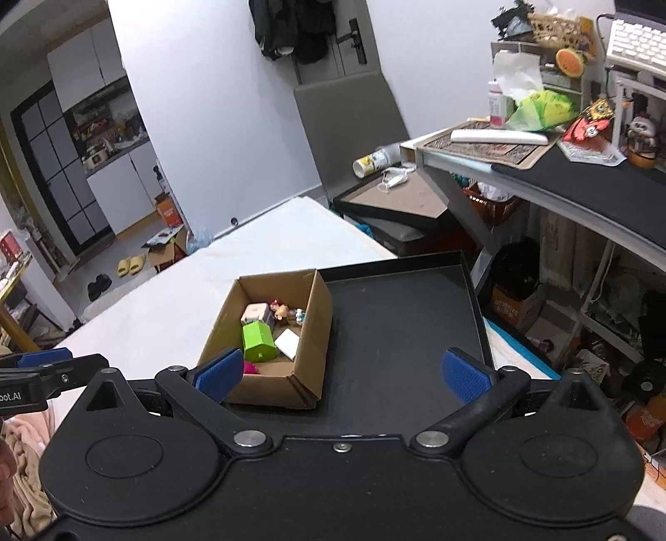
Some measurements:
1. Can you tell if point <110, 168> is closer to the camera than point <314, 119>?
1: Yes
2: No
2
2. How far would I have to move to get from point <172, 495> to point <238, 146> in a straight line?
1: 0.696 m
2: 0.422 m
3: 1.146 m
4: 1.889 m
4
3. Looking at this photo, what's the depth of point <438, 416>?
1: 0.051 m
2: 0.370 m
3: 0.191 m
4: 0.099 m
2
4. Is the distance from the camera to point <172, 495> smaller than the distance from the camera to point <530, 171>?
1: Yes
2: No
1
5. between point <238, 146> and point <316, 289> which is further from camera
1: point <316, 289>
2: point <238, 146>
2
